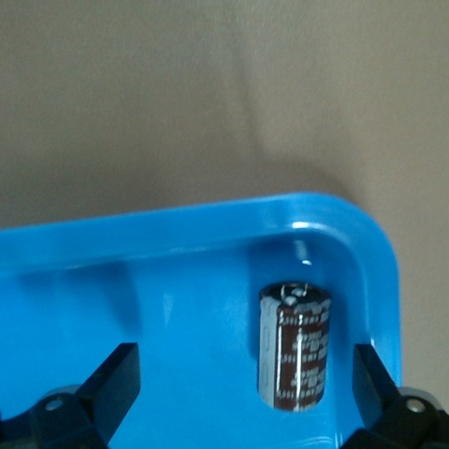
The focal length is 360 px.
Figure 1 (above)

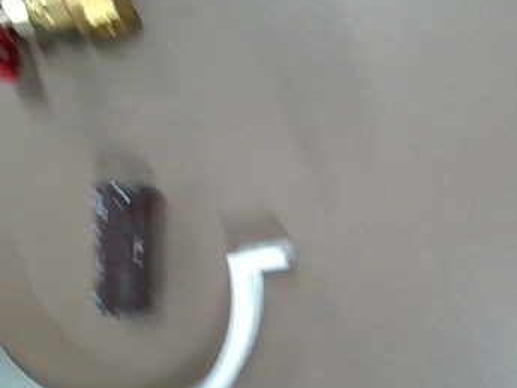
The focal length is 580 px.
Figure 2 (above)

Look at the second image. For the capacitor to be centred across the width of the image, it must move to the right.
